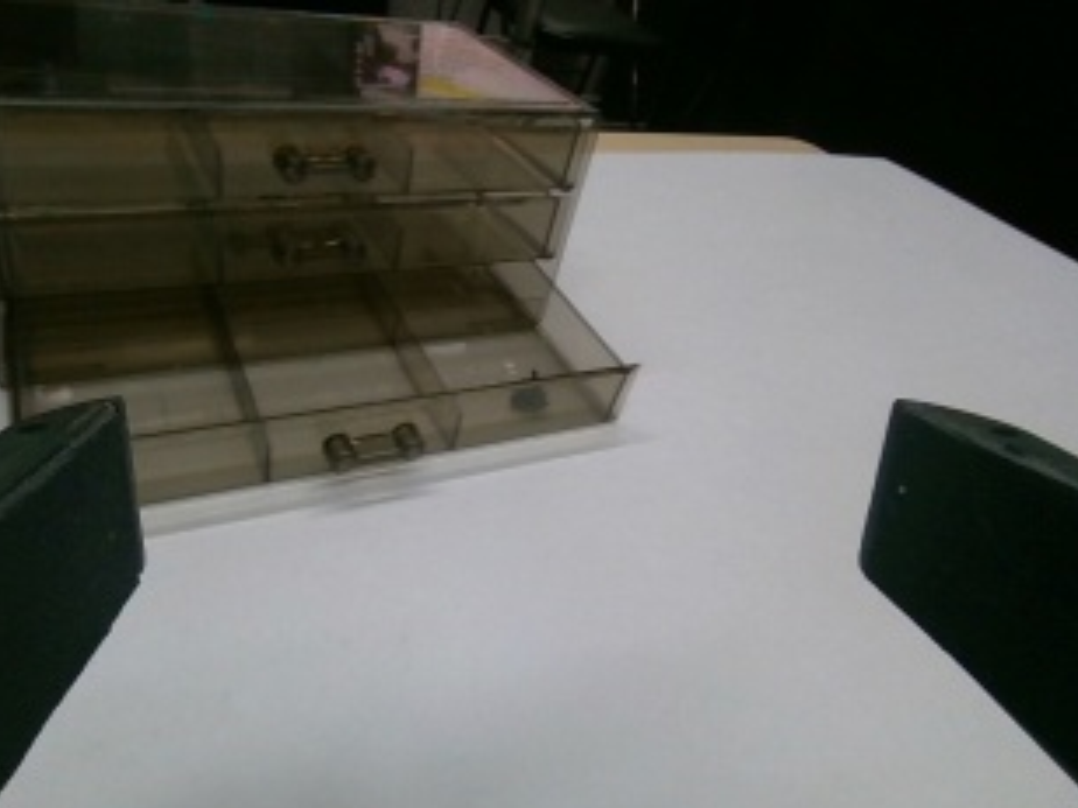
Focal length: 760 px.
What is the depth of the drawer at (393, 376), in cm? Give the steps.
Real span ≈ 22.5 cm
Opposite edges: (16, 405), (620, 360)
Span in the image = √((620 − 16)² + (405 − 360)²) = 606 px
Depth = focal length × real span ÷ span in the image = 760 × 22.5 ÷ 606 = 28.2 cm
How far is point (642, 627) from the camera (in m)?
0.24
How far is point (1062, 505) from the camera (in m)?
0.07
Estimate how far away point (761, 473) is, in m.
0.32
